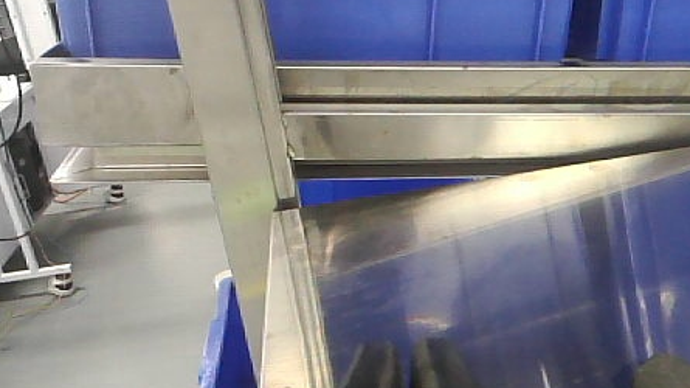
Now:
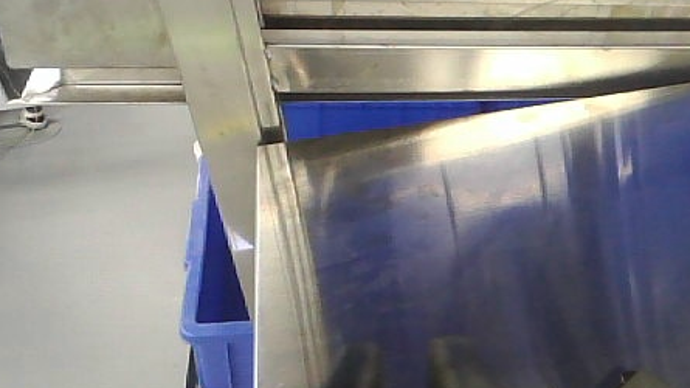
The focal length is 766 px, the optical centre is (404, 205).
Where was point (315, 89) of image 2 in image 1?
[329, 156]
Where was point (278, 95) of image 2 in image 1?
[293, 163]
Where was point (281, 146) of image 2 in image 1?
[295, 211]
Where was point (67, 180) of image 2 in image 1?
[89, 343]
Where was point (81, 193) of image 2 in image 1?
[102, 354]
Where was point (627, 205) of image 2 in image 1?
[635, 236]
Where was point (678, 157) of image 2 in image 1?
[684, 199]
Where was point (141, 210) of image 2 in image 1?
[161, 369]
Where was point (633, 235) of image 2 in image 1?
[643, 258]
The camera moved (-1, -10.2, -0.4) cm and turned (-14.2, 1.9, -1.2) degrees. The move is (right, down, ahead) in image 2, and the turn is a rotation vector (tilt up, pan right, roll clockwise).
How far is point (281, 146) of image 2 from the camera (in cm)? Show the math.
Same point in image 1: (295, 211)
Lens distortion: small
Without the rotation = (295, 211) rotated by (14.2, -1.9, 1.2) degrees = (267, 14)
Parallax in y = 14 − 146 = -132 px
Pixels from centre = 14 − 205 = -191 px
Depth = (focal length × move down − pixels from centre × move ahead) ÷ parallax = (766 × (-10.2) − (-191) × (-0.4)) ÷ (-132) = (-7813.2 − 76.4) ÷ (-132) = -7889.6 ÷ (-132) = 59.8 cm
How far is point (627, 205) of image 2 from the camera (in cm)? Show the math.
Same point in image 1: (635, 236)
Lens distortion: small
Without the rotation = (635, 236) rotated by (14.2, -1.9, 1.2) degrees = (613, 49)
Parallax in y = 49 − 205 = -156 px
Pixels from centre = 49 − 205 = -156 px
Depth = (focal length × move down − pixels from centre × move ahead) ÷ parallax = (766 × (-10.2) − (-156) × (-0.4)) ÷ (-156) = (-7813.2 − 62.4) ÷ (-156) = -7875.6 ÷ (-156) = 50.5 cm
